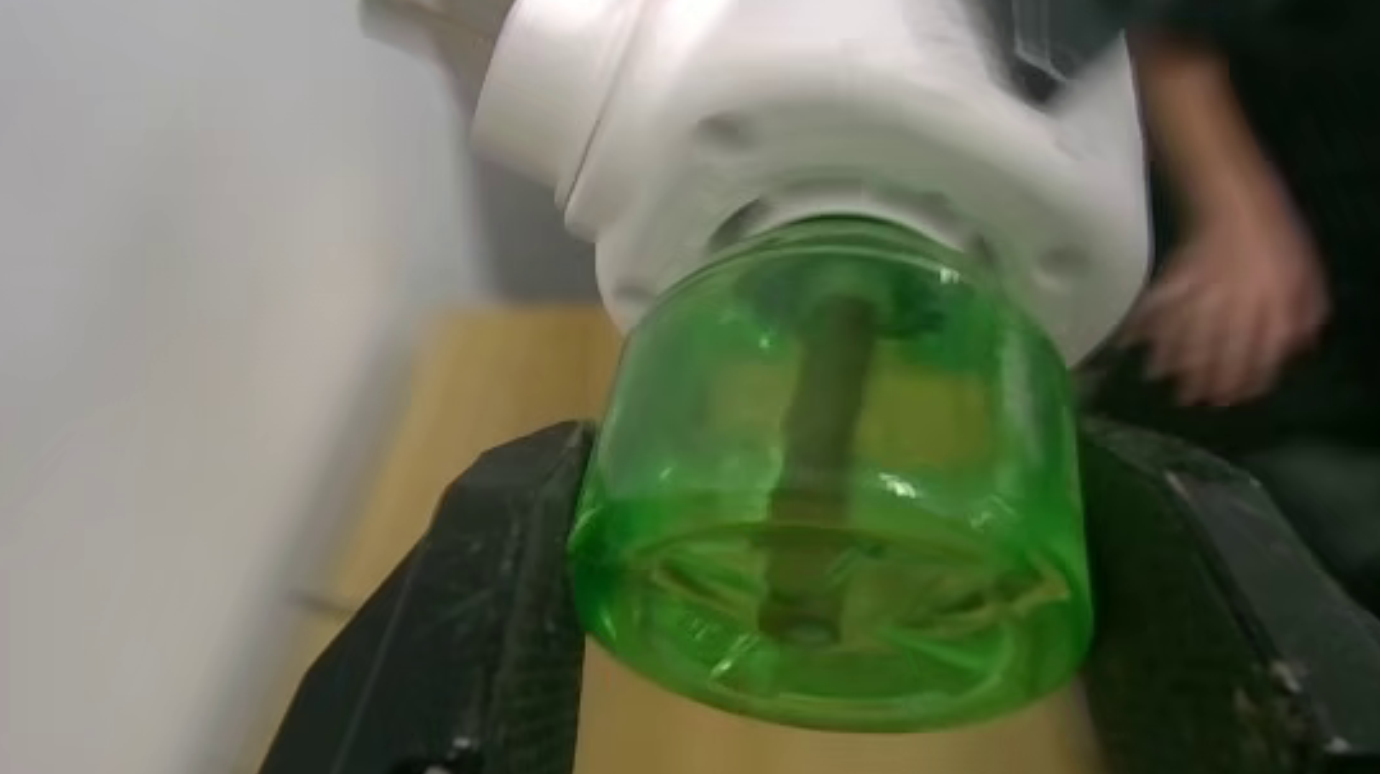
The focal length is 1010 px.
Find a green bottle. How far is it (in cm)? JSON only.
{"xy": [831, 532], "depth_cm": 7.1}
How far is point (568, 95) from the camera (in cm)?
9.9
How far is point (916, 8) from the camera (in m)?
0.091
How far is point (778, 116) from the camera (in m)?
0.092
